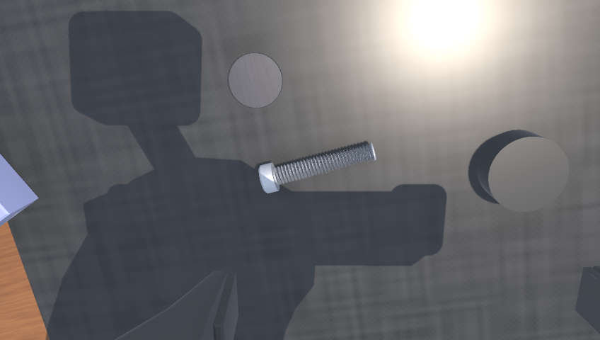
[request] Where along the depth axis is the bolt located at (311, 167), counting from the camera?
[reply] ~185 mm
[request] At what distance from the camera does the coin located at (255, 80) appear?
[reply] ~183 mm
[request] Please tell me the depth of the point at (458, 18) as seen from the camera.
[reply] ~175 mm
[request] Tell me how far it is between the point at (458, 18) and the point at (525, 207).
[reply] ~80 mm
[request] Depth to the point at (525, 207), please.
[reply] ~180 mm
